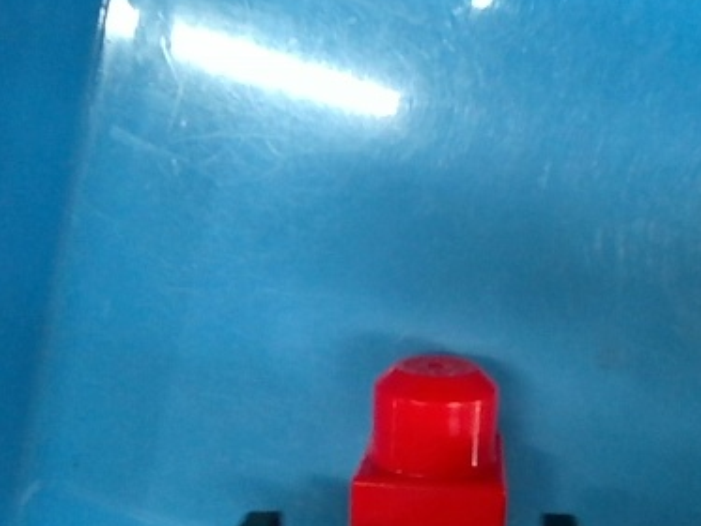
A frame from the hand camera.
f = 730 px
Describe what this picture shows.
A red plastic block with a rounded stud on top sits on a shiny, scratched blue surface, with bright light reflecting off the surface and two dark tips at the bottom edge.
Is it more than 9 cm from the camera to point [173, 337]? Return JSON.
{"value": true}
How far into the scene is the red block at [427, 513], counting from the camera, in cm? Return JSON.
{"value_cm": 13.9}
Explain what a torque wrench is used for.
It is used to tighten a bolt or nut to a specific torque.
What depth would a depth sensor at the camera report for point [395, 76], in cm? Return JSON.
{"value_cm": 15.8}
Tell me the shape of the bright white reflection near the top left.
It is a long, straight, slanted bar.
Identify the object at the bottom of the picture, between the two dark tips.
It is a red plastic block with a stud on top.
